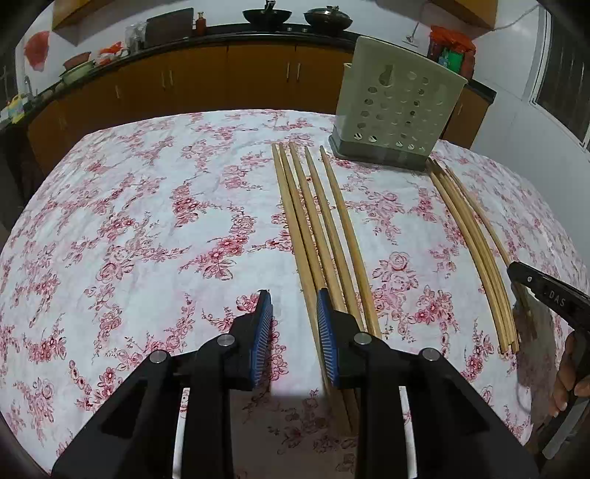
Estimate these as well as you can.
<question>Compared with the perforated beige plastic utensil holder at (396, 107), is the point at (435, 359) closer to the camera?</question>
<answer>yes</answer>
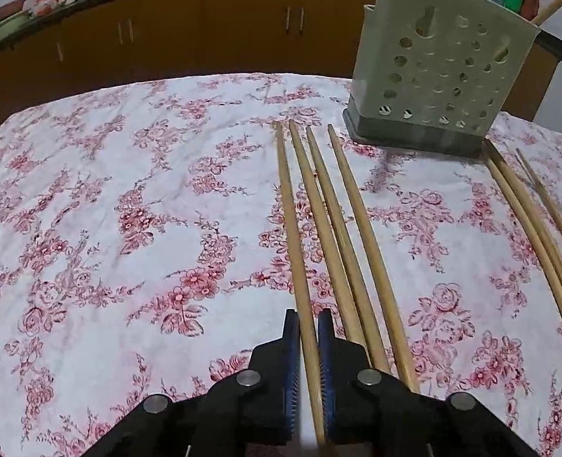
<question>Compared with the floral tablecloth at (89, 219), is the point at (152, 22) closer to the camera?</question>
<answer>no</answer>
